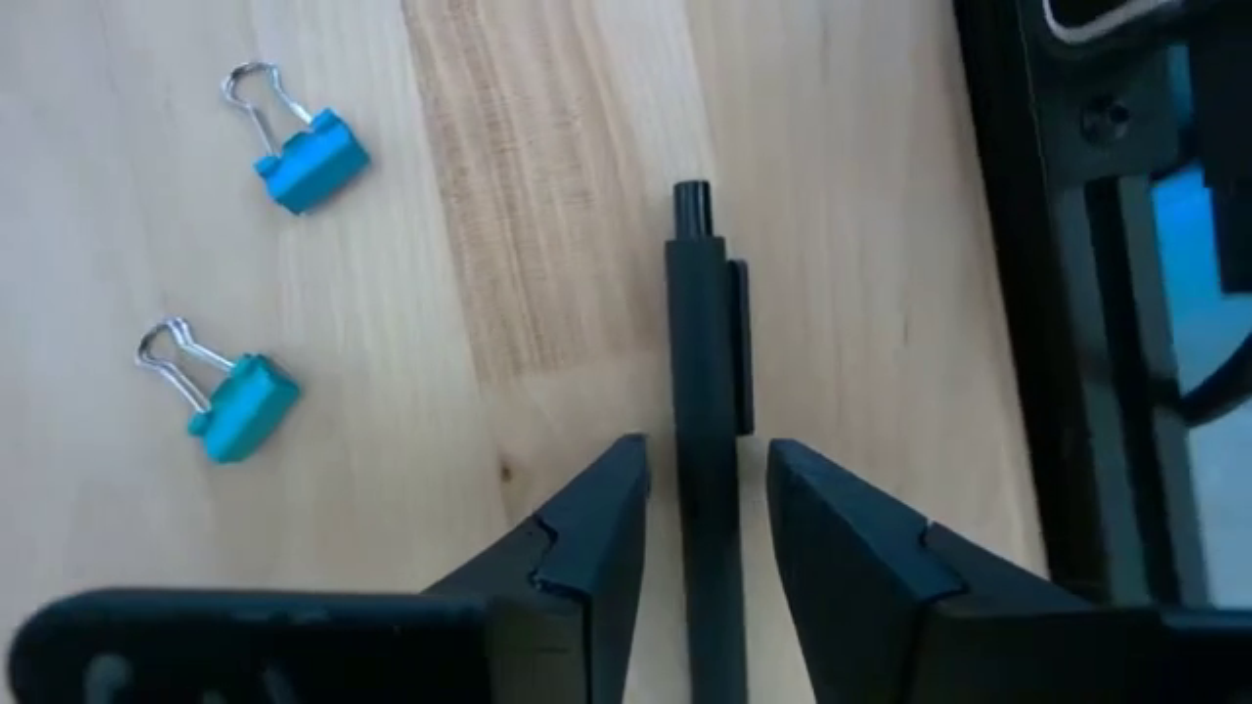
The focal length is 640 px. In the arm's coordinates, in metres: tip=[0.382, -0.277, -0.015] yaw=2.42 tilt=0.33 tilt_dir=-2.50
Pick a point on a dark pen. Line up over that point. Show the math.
Dark pen: pixel (703, 333)
Where the gripper would land: (690, 468)
Offset right in the picture: about -0.001 m
Offset up in the picture: about 0.023 m
Picture right, in the arm's axes = (cos(yaw), sin(yaw)) = (cos(2.42), sin(2.42)) = (-0.751, 0.661)
Picture up, in the arm's axes = (-sin(yaw), cos(yaw)) = (-0.661, -0.751)
Move = offset right * picture right + offset up * picture up = -0.001 * (-0.751, 0.661) + 0.023 * (-0.661, -0.751) = (-0.014, -0.018) m
Target = tip + move = (0.382, -0.277) + (-0.014, -0.018) = (0.368, -0.295) m
Distance to move = sqrt((-0.014)^2 + (-0.018)^2) = 0.023 m
Lined up to begin with (within 0.02 m)? 0.023 >= 0.02, so no
